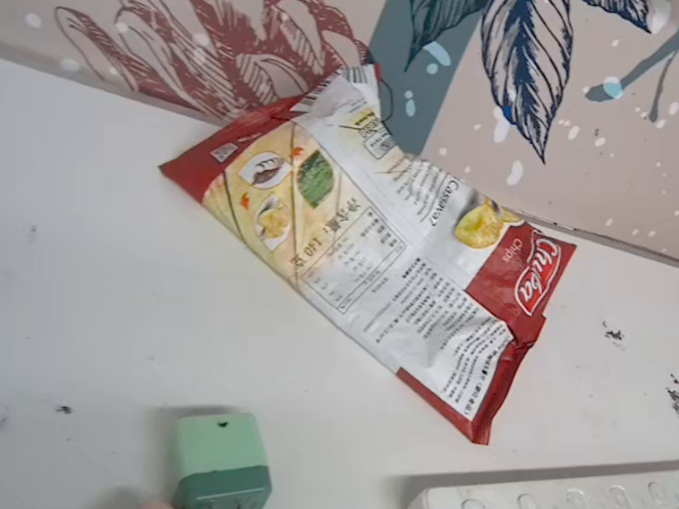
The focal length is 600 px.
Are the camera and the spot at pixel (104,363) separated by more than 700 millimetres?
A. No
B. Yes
A. No

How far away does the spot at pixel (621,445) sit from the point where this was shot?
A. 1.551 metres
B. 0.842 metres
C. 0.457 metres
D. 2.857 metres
C. 0.457 metres

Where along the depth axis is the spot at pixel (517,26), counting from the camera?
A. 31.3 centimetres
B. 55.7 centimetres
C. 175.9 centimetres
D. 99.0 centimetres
B. 55.7 centimetres

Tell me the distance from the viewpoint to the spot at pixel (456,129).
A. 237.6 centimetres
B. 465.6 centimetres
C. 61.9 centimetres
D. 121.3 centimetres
C. 61.9 centimetres

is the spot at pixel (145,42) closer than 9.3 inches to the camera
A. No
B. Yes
A. No

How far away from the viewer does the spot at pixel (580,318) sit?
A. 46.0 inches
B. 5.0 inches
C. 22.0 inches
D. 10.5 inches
C. 22.0 inches

